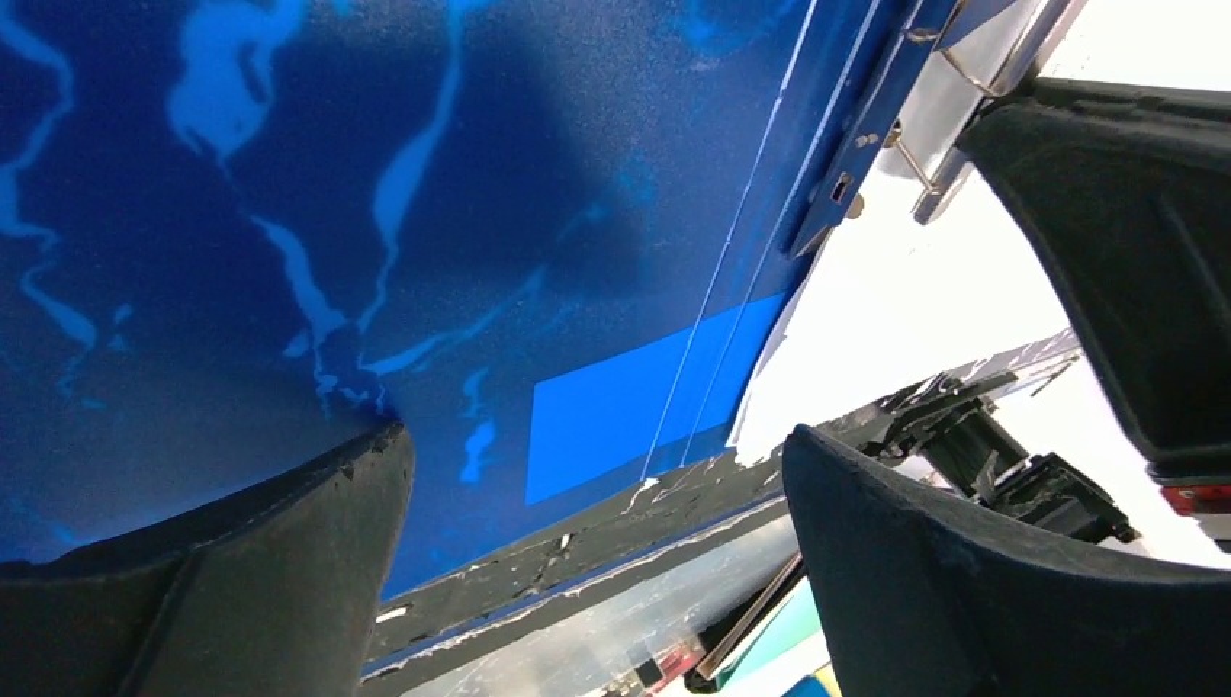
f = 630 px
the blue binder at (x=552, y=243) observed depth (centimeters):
13
